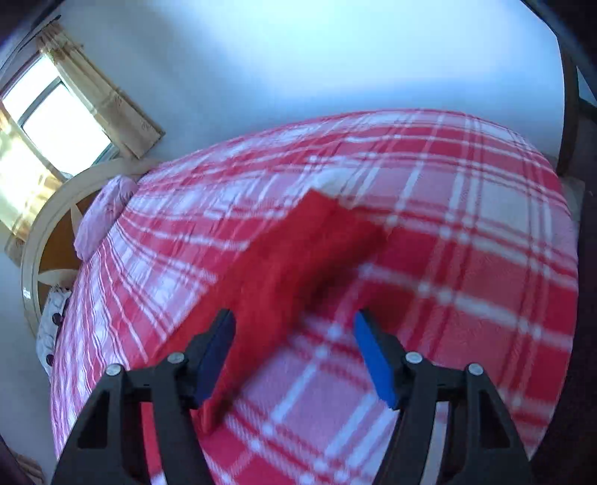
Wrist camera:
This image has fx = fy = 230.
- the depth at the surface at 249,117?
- 139.6 centimetres.
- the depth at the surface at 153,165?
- 139.0 centimetres.
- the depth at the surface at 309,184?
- 23.0 centimetres.
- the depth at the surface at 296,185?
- 24.1 centimetres.
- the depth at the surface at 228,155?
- 46.1 centimetres.
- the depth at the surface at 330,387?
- 11.0 centimetres.
